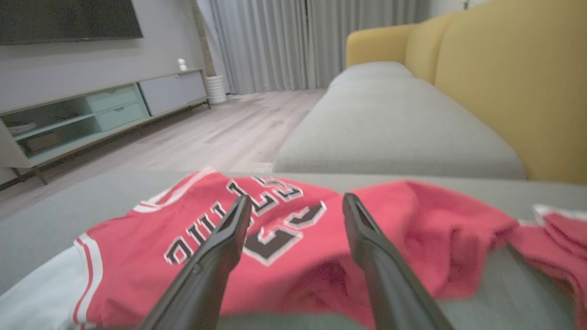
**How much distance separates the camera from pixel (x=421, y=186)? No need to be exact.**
Approx. 0.2 m.

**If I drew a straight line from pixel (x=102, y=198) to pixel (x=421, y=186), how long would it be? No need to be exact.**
Approx. 0.5 m.

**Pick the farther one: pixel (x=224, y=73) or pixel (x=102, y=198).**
Pixel (x=224, y=73).

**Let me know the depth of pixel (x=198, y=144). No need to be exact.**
Approx. 1.8 m.

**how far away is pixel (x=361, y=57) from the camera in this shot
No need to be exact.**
Approx. 2.4 m.

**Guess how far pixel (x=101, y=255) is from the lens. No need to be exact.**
Approx. 0.2 m.

